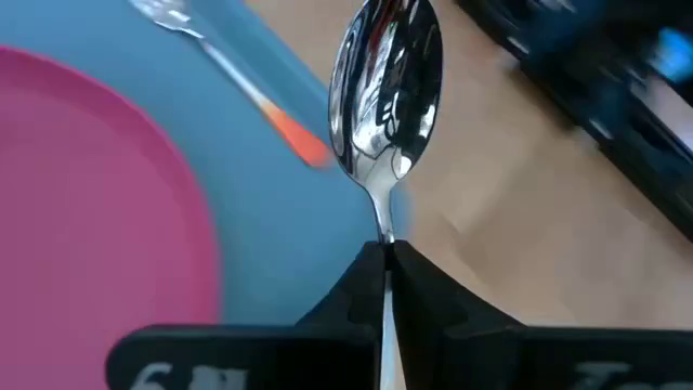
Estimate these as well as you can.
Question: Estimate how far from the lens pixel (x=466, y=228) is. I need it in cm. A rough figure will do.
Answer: 26

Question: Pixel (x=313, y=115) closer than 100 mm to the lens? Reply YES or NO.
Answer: NO

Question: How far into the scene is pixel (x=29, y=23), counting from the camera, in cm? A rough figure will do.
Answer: 21

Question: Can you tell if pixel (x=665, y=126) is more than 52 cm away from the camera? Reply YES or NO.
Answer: NO

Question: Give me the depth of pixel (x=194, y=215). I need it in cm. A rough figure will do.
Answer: 17

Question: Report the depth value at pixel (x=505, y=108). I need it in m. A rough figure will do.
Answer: 0.31

